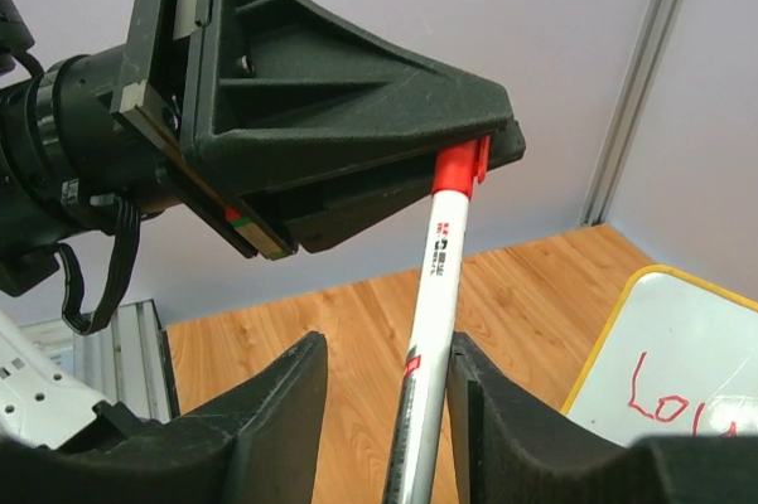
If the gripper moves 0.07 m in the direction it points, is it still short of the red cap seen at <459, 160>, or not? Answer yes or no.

No

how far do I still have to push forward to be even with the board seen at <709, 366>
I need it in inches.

Something like 4.9 in.

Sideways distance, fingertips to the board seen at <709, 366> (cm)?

It's 22.8 cm to the right.

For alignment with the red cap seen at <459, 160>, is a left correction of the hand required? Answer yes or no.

No

